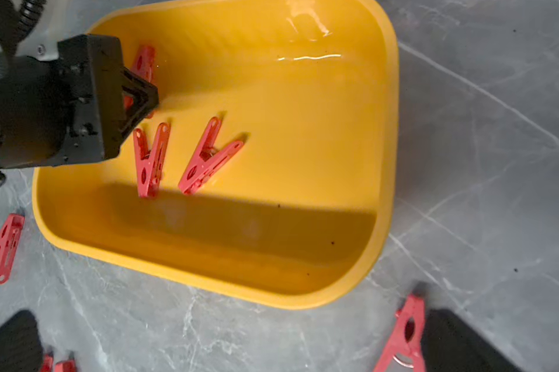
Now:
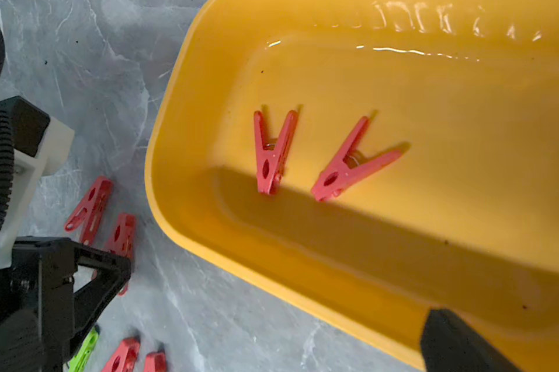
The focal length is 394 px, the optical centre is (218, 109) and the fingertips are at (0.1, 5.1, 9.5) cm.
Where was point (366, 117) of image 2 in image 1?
[216, 118]
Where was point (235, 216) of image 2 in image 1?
[124, 222]
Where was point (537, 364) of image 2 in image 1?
[341, 280]
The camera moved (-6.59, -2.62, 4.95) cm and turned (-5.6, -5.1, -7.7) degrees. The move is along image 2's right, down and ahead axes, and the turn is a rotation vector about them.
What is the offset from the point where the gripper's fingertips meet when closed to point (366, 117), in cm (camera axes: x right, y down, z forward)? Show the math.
In image 1: (216, 118)
Lens distortion: small
Corrected for the turn = (216, 118) rotated by (5.6, 5.1, 7.7) degrees = (253, 82)
Shift in x = 253 - 366 = -113 px
Pixels from centre = 253 - 218 = 35 px
Depth = (focal length × move right - pixels from centre × move ahead) / shift = (394 × (-6.59) - 35 × 4.95) / (-113) = (-2596.46 - 173.25) / (-113) = -2769.71 / (-113) = 24.5 cm
Right of the camera = (x - centre x) × depth / focal length = (366 - 218) × 24.5 / 394 = 9.2 cm
Down from the camera = (y - centre y) × depth / focal length = (117 - 109) × 24.5 / 394 = 0.5 cm
Offset = (right, down, depth) - fingertips = (9.2, 0.5, 24.5) - (0.1, 5.1, 9.5) = (9.1, -4.6, 15.0) cm
Is that point where the fingertips would close? no
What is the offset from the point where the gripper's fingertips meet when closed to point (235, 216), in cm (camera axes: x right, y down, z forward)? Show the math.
In image 1: (124, 222)
Lens distortion: small
Corrected for the turn = (124, 222) rotated by (5.6, 5.1, 7.7) degrees = (151, 169)
Shift in x = 151 - 235 = -84 px
Pixels from centre = 151 - 218 = -67 px
Depth = (focal length × move right - pixels from centre × move ahead) / shift = (394 × (-6.59) - (-67) × 4.95) / (-84) = (-2596.46 - (-331.65)) / (-84) = -2264.81 / (-84) = 27.0 cm
Right of the camera ≈ 1.2 cm
Down from the camera ≈ 6.9 cm
Offset = (right, down, depth) - fingertips = (1.2, 6.9, 27.0) - (0.1, 5.1, 9.5) = (1.1, 1.8, 17.5) cm
Is that point where the fingertips would close? no
